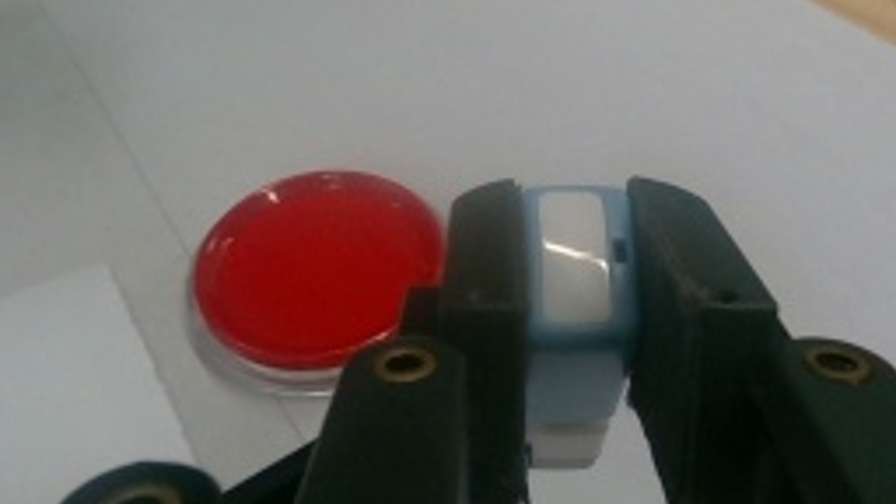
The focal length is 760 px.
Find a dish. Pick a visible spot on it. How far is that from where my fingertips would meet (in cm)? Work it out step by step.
Where the fingertips would meet: at (566, 246), depth ≈ 11.2 cm
Dish: at (316, 267), depth ≈ 23.2 cm
Forward = object depth - fingertip depth = 23.2 - 11.2 = 12.0 cm
Right of the fingertips ≈ -6.7 cm
Down from the fingertips ≈ 1.4 cm
Distance = √(forward² + right² + down²) = √(12.0² + (-6.7)² + 1.4²) = 13.8 cm
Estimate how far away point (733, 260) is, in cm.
8.2
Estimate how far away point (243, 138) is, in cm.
29.1
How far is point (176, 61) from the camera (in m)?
0.325
